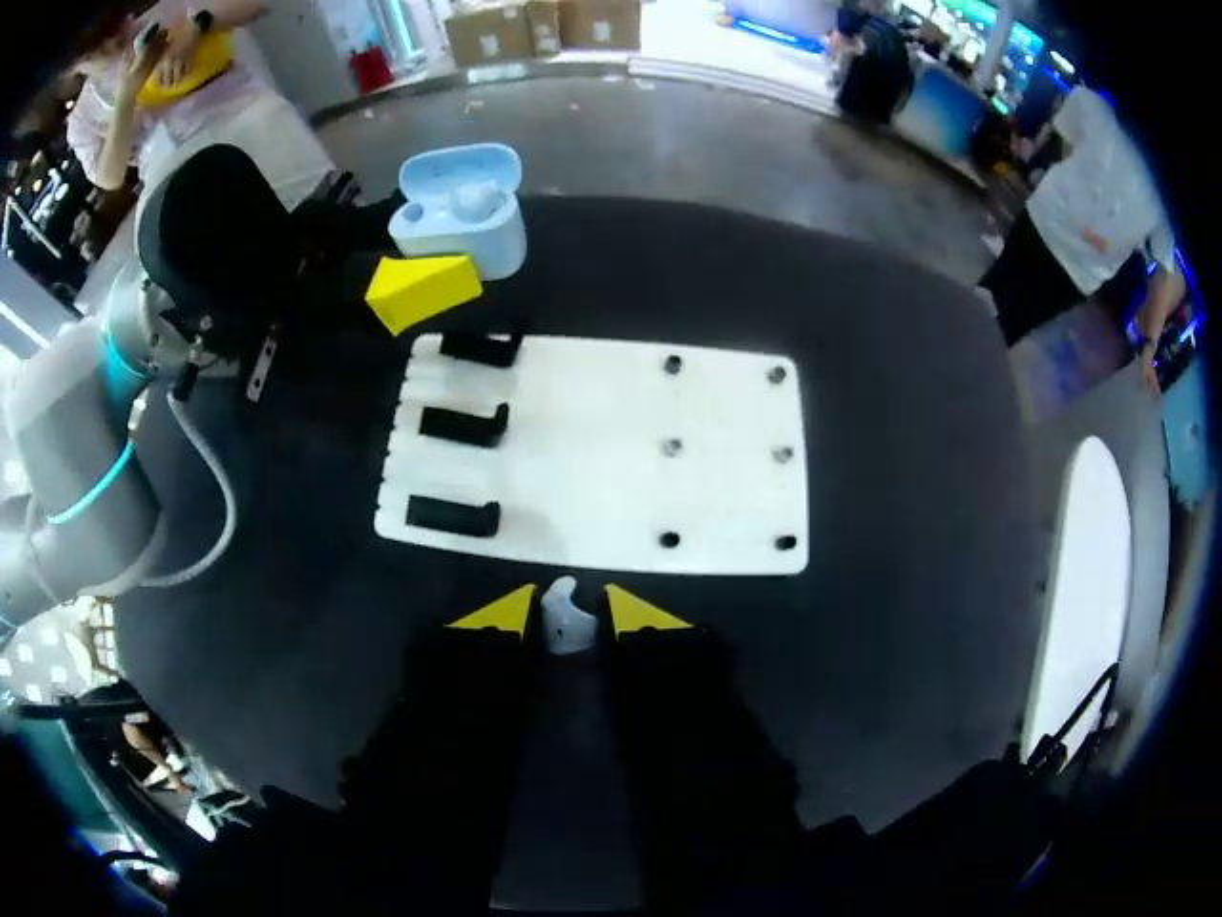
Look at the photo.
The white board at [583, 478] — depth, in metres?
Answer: Maybe 0.260 m.
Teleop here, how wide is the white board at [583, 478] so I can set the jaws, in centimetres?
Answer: Just about 15.7 cm.
